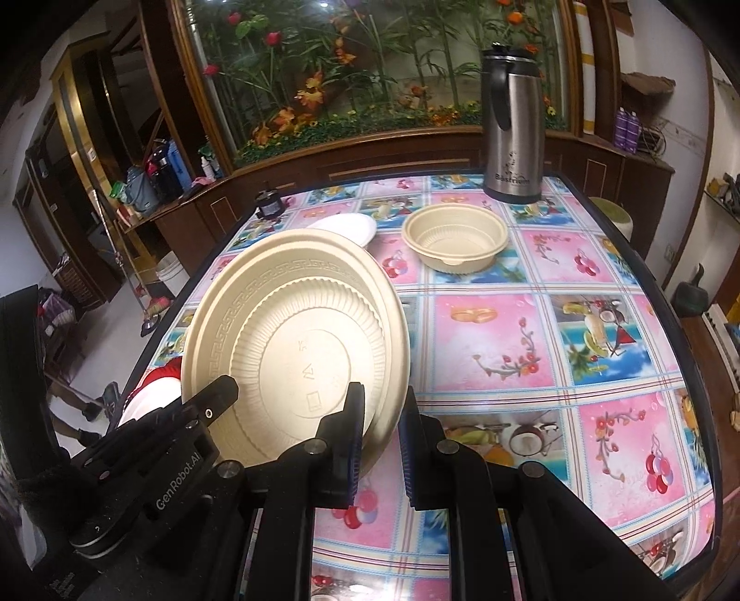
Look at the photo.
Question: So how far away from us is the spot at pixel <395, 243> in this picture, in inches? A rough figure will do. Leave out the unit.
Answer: 17

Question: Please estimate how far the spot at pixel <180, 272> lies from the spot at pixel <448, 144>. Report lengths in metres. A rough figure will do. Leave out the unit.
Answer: 1.85

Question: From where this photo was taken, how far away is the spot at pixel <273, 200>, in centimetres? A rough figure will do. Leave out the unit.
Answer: 59

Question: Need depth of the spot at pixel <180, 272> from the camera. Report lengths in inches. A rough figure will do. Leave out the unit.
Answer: 64

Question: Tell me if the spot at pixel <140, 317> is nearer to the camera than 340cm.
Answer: Yes.

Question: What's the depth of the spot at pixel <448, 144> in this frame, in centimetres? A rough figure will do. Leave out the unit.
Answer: 109

